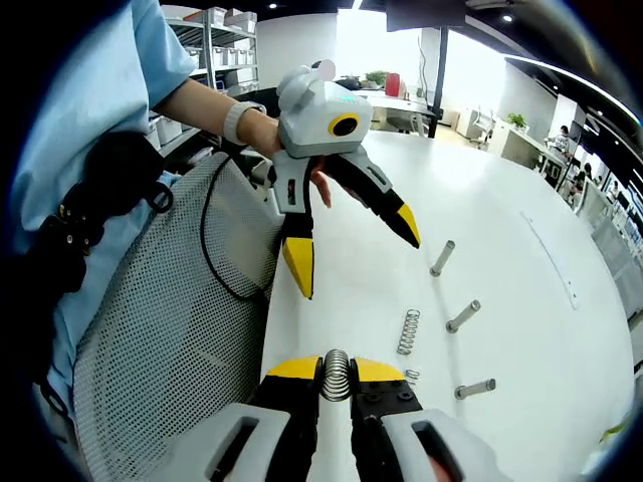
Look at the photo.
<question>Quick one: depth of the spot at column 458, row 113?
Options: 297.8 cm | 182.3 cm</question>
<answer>297.8 cm</answer>
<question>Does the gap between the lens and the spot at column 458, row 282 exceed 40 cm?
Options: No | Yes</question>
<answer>No</answer>
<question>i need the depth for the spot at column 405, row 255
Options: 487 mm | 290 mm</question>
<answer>290 mm</answer>
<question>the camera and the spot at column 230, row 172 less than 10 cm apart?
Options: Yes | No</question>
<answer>No</answer>
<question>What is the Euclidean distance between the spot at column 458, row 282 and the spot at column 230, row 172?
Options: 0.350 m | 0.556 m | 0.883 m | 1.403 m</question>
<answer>0.350 m</answer>
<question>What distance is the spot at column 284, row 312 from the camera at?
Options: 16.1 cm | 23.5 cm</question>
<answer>23.5 cm</answer>
